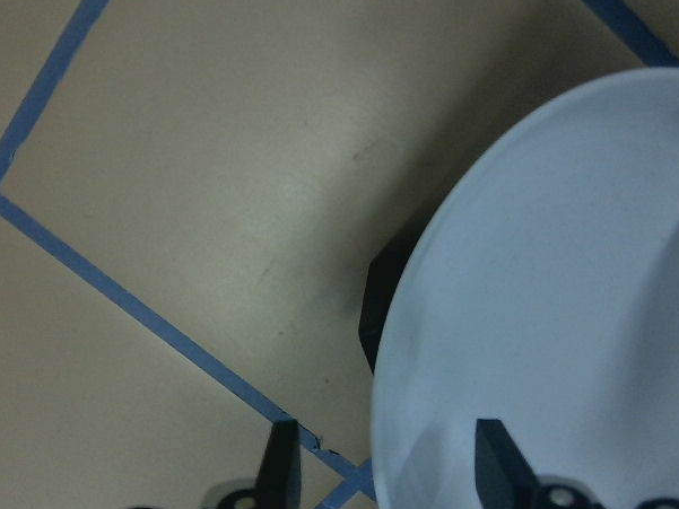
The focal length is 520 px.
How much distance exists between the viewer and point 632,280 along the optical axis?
19.8cm

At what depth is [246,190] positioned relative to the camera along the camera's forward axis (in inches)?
9.30

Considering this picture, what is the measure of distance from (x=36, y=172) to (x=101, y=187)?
0.101ft

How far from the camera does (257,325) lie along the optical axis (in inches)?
10.01

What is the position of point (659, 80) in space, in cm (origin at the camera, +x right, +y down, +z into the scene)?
(9.0, -4.9, 14.7)

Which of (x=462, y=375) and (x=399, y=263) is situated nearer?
(x=462, y=375)

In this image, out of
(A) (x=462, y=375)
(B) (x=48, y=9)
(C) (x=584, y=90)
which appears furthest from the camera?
(B) (x=48, y=9)

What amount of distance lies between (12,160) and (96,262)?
0.193 ft

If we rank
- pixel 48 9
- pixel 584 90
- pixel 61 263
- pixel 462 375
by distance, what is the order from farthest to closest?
1. pixel 61 263
2. pixel 48 9
3. pixel 462 375
4. pixel 584 90

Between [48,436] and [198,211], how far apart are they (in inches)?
6.20

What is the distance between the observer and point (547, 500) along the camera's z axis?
0.108 metres

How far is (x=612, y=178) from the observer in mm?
182

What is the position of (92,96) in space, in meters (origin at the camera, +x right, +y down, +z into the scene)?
(-0.108, -0.069, 0.231)

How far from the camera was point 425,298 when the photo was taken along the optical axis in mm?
179

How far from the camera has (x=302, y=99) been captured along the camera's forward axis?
0.731ft

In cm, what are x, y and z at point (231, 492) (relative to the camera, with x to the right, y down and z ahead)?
(-2.4, 5.2, 11.4)

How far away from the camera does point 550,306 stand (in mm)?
196

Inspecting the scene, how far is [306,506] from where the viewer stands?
0.281 metres

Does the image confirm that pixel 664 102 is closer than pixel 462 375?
Yes

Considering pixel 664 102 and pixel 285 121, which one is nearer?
pixel 664 102

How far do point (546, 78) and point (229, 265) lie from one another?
0.159 meters

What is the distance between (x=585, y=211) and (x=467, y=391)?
0.255ft

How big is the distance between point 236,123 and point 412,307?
0.378 ft
